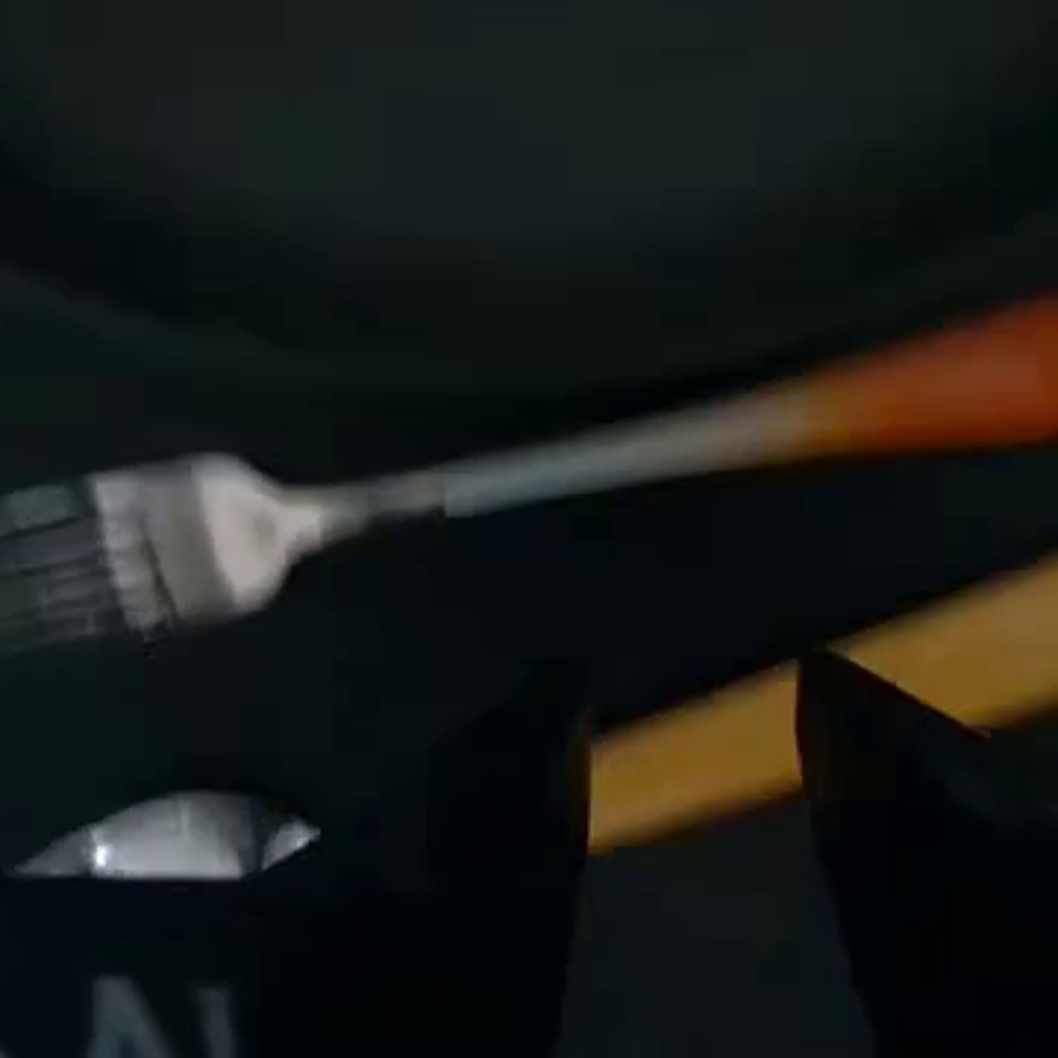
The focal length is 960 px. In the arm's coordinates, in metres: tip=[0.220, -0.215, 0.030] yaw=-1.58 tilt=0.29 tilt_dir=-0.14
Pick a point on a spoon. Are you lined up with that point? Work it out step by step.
Spoon: at (1000, 653)
Going straight down, the gripper lands at: (670, 633)
Offset right in the image ≈ 0.056 m
Offset up in the image ≈ -0.004 m
Image right, in the arm's axes = (cos(yaw), sin(yaw)) = (cos(-1.58), sin(-1.58)) = (-0.009, -1.000)
Image up, in the arm's axes = (-sin(yaw), cos(yaw)) = (1.000, -0.009)
Move = offset right × image right + offset up × image up = 0.056 × (-0.009, -1.000) + (-0.004) × (1.000, -0.009) = (-0.005, -0.056) m
New position = tip + move = (0.220, -0.215) + (-0.005, -0.056) = (0.215, -0.271) m
Distance to move = √((-0.005)² + (-0.056)²) = 0.056 m
Lined up (within 0.02 m)? 0.056 ≥ 0.02, so no
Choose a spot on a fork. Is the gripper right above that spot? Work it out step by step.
Fork: at (409, 492)
Going straight down, the gripper lands at: (670, 633)
Offset right in the image ≈ -0.042 m
Offset up in the image ≈ 0.024 m
Image right, in the arm's axes = (cos(yaw), sin(yaw)) = (cos(-1.58), sin(-1.58)) = (-0.009, -1.000)
Image up, in the arm's axes = (-sin(yaw), cos(yaw)) = (1.000, -0.009)
Move = offset right × image right + offset up × image up = -0.042 × (-0.009, -1.000) + 0.024 × (1.000, -0.009) = (0.024, 0.042) m
New position = tip + move = (0.220, -0.215) + (0.024, 0.042) = (0.244, -0.173) m
Distance to move = √(0.024² + 0.042²) = 0.048 m
Lined up (within 0.02 m)? 0.048 ≥ 0.02, so no
